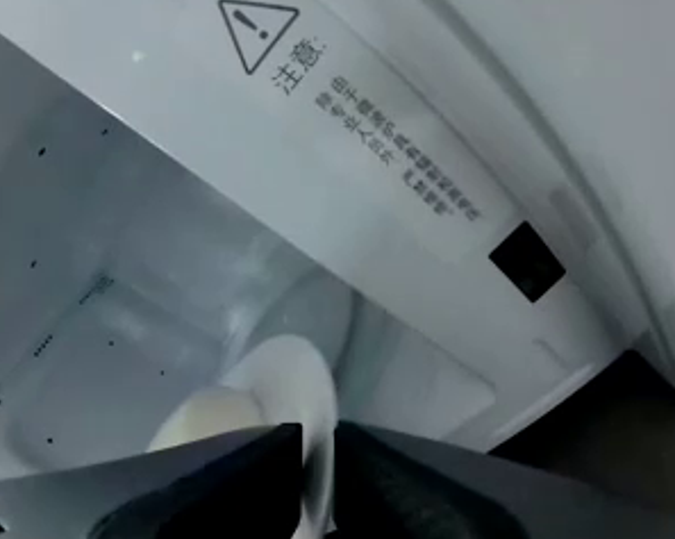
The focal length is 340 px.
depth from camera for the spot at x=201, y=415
I'd say 13.9 cm.
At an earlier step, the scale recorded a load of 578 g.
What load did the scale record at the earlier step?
The scale recorded a load of 578 g.
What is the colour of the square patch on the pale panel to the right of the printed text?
Black
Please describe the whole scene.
A pale panel with a triangular warning symbol and Chinese text runs diagonally across the upper part of the view, beside a bluish-grey recessed area marked with small dark spots. At the bottom, dark gripper fingers are positioned at a smooth, rounded white object, with a paler yellowish form beside it. A dark region is visible at the lower right.
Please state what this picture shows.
The picture shows a close view of a pale appliance-like surface bearing a printed caution notice, with dark gripper fingers and a rounded white object at the bottom.
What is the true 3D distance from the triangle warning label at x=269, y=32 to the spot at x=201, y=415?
Estimated: 14.6 cm.
